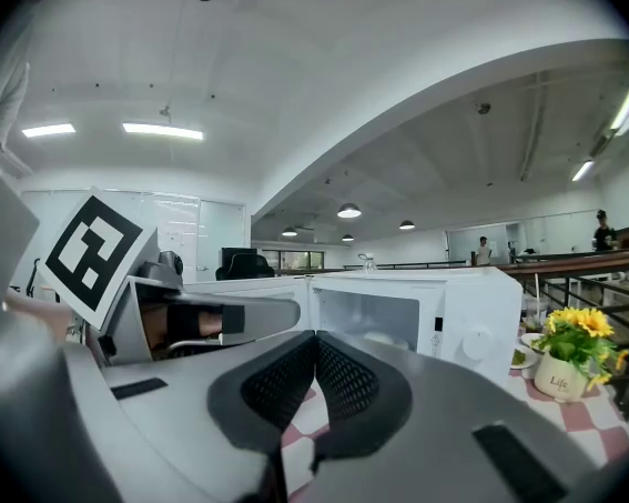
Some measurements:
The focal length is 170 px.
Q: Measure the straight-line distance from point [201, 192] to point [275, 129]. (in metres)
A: 1.87 m.
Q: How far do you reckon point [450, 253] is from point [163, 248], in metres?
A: 7.18 m.
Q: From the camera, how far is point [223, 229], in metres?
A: 3.13 m.
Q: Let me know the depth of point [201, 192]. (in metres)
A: 2.85 m.
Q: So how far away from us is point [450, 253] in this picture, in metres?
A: 4.33 m.
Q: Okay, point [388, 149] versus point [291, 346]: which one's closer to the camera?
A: Point [291, 346].
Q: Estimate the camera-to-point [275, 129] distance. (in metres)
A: 2.64 m.
